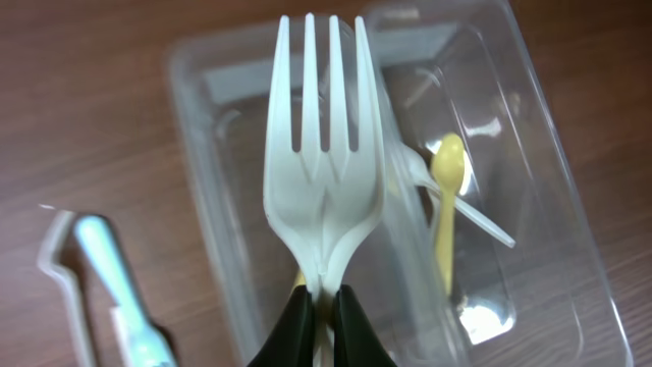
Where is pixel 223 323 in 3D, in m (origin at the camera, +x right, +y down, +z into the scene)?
(-0.090, 0.122, 0.288)

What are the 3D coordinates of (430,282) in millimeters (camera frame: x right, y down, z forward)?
(102, 97, 325)

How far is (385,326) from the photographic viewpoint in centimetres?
31.2

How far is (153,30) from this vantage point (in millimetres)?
314

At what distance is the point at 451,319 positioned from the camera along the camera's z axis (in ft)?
1.064

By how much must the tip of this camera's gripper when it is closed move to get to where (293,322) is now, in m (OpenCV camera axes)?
(-0.006, -0.004, -0.025)

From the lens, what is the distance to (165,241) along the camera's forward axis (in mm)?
289

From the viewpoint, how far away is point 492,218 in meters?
0.349

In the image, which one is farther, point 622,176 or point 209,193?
point 622,176

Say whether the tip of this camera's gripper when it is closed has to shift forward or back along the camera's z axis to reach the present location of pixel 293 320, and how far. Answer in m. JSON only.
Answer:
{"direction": "back", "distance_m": 0.024}

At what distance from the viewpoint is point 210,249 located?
295mm

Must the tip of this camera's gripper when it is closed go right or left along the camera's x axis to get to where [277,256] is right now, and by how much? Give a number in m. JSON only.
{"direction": "left", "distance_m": 0.044}

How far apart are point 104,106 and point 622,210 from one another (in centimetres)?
56.2

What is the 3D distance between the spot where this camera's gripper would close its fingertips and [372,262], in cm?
23.1

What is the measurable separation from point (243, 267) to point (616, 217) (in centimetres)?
41.9

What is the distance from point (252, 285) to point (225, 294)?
0.078 feet

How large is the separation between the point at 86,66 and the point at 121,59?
0.031 m

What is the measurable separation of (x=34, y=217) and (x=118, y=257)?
77 mm

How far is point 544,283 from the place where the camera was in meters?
0.349

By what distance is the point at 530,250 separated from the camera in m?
0.352

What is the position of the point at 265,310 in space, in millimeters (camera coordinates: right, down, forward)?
(-55, 113, 295)

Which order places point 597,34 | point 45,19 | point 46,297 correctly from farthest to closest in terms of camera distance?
point 597,34 → point 45,19 → point 46,297

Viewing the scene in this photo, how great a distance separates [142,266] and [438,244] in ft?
0.898

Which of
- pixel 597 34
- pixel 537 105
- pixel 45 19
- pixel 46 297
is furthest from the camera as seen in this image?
pixel 597 34

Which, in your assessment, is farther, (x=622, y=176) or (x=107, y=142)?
(x=622, y=176)

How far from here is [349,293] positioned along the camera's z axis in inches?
3.40
